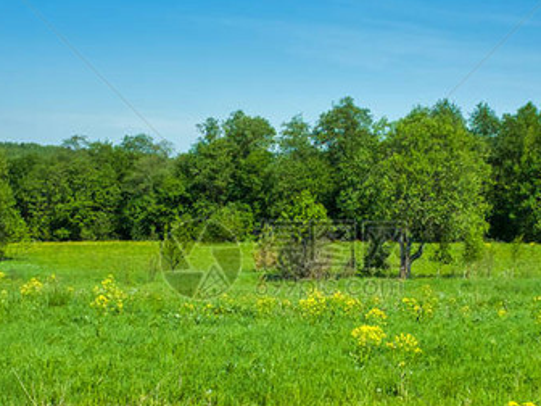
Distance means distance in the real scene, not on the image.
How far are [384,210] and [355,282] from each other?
23.4 feet

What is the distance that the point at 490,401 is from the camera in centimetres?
741

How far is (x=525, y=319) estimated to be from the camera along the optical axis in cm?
1463

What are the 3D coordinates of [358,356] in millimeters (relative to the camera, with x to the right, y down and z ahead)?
(1372, 2417, 9477)

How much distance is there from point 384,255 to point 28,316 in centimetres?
3019

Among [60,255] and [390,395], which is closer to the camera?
[390,395]

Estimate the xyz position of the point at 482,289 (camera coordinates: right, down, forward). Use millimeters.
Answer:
(9875, 4104, 28553)

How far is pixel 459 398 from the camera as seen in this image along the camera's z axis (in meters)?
7.62

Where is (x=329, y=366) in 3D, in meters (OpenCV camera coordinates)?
(0.88, 2.45, 9.04)

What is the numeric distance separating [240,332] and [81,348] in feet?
9.63

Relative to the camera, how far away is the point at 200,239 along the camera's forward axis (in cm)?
4723

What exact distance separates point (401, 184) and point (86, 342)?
29.3 m

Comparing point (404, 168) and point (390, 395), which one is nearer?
point (390, 395)

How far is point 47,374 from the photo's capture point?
329 inches

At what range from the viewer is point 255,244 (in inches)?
1661

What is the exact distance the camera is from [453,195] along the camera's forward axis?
37.3 metres

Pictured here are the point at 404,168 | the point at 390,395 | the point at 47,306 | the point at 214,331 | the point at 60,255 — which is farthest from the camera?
the point at 60,255

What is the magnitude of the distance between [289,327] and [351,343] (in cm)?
195

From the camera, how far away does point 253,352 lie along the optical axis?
10008 mm

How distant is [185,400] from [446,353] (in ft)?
15.2

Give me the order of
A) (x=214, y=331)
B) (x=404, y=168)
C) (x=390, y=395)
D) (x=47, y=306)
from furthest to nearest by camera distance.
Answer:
(x=404, y=168)
(x=47, y=306)
(x=214, y=331)
(x=390, y=395)

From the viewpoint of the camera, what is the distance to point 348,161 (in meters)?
74.6

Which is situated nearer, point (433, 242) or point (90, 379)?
point (90, 379)
